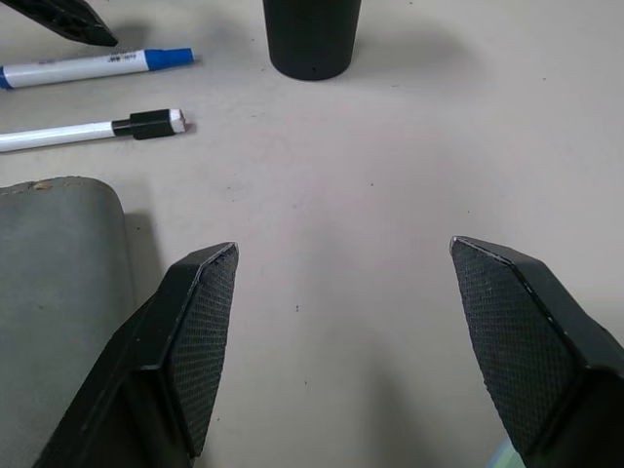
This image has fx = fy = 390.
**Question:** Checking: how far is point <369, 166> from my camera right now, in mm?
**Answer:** 204 mm

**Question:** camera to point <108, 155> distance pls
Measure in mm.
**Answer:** 207 mm

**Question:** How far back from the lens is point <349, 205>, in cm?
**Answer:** 19 cm

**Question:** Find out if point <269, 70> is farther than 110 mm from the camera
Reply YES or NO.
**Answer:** YES

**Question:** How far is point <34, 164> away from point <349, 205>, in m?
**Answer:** 0.17 m

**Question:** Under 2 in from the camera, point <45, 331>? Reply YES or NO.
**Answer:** NO

